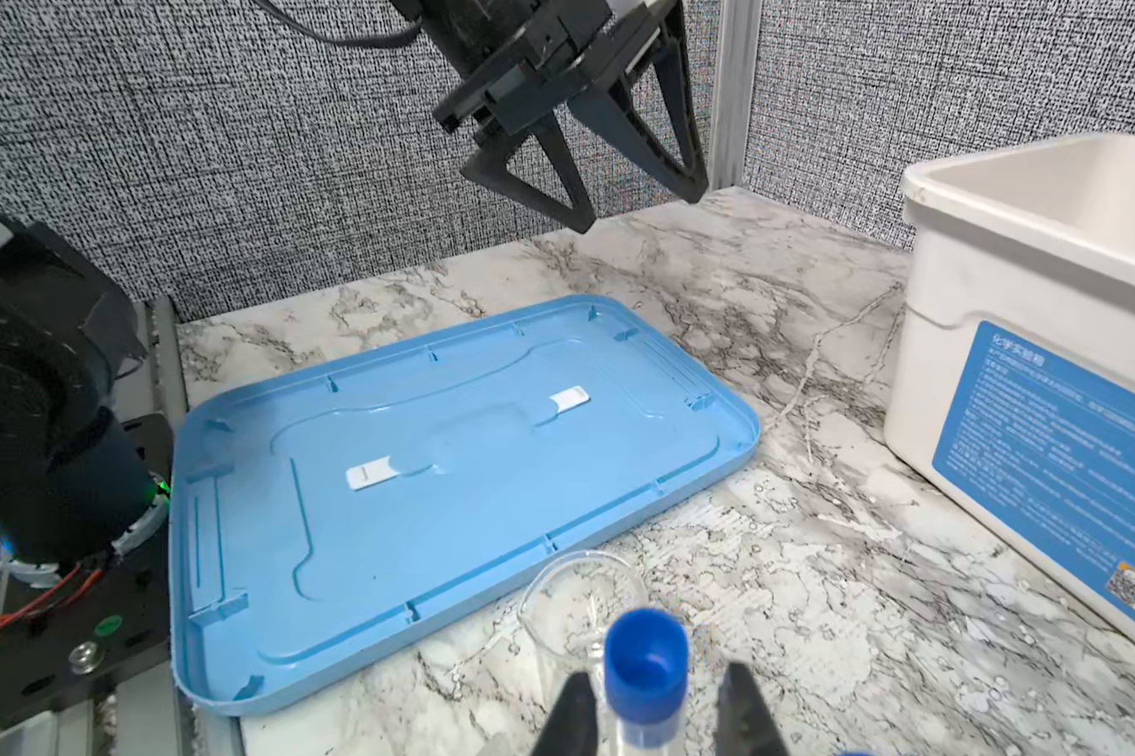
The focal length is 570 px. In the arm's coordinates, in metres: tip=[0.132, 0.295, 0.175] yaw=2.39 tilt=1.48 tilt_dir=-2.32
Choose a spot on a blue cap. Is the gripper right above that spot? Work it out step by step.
Blue cap: pixel (644, 655)
Going straight down, the gripper lands at: (640, 704)
Offset right in the image ≈ 0.000 m
Offset up in the image ≈ 0.007 m
Image right, in the arm's axes = (cos(yaw), sin(yaw)) = (cos(2.39), sin(2.39)) = (-0.731, 0.683)
Image up, in the arm's axes = (-sin(yaw), cos(yaw)) = (-0.683, -0.731)
Move = offset right × image right + offset up × image up = 0.000 × (-0.731, 0.683) + 0.007 × (-0.683, -0.731) = (-0.005, -0.005) m
Target = tip + move = (0.132, 0.295) + (-0.005, -0.005) = (0.127, 0.290) m
Distance to move = √((-0.005)² + (-0.005)²) = 0.007 m
Lined up (within 0.02 m)? 0.007 < 0.02, so yes
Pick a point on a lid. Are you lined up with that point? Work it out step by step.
Lid: pixel (384, 486)
Going straight down, the gripper lands at: (640, 704)
Offset right in the image ≈ -0.158 m
Offset up in the image ≈ 0.212 m
Image right, in the arm's axes = (cos(yaw), sin(yaw)) = (cos(2.39), sin(2.39)) = (-0.731, 0.683)
Image up, in the arm's axes = (-sin(yaw), cos(yaw)) = (-0.683, -0.731)
Move = offset right × image right + offset up × image up = -0.158 × (-0.731, 0.683) + 0.212 × (-0.683, -0.731) = (-0.029, -0.263) m
Target = tip + move = (0.132, 0.295) + (-0.029, -0.263) = (0.103, 0.032) m
Distance to move = √((-0.029)² + (-0.263)²) = 0.265 m
Lined up (within 0.02 m)? 0.265 ≥ 0.02, so no
